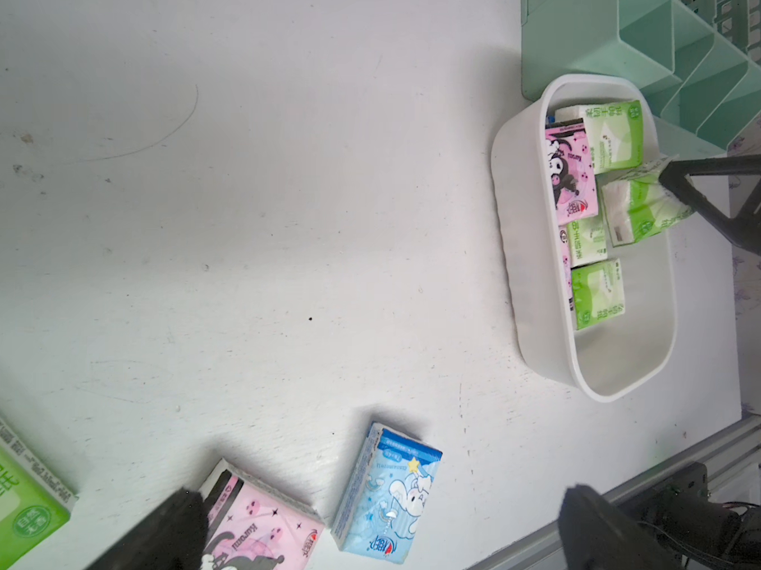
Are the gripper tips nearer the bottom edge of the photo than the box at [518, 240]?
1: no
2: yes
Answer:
2
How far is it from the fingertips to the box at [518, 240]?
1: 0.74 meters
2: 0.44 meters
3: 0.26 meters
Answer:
3
